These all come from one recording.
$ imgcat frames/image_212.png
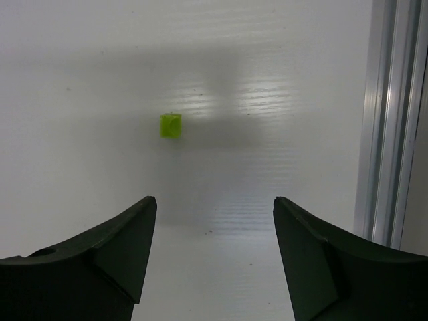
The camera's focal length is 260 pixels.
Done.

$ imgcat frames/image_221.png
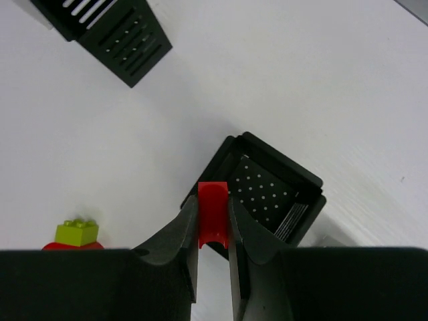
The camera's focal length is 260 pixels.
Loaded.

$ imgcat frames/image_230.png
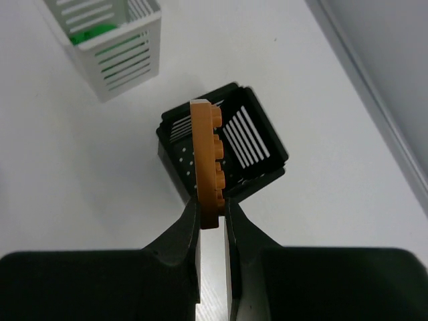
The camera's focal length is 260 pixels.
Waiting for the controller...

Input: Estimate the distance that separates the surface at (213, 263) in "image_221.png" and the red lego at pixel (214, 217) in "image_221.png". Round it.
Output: 0.18 m
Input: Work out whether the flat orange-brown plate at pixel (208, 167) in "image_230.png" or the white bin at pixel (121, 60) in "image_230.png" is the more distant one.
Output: the white bin
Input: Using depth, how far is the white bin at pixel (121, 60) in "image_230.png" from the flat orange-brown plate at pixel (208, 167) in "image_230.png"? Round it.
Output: 0.17 m
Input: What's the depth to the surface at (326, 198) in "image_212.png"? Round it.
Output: 0.22 m
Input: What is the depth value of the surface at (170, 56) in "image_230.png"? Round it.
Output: 0.32 m
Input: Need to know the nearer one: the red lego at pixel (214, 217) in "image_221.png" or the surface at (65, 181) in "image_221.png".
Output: the red lego at pixel (214, 217) in "image_221.png"
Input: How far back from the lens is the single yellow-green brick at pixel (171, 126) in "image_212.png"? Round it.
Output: 0.19 m
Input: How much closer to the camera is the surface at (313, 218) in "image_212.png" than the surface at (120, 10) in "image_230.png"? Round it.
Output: 0.18 m
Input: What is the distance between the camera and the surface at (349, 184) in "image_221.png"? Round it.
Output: 0.28 m
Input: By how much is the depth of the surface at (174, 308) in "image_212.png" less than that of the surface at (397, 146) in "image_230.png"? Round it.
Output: 0.14 m
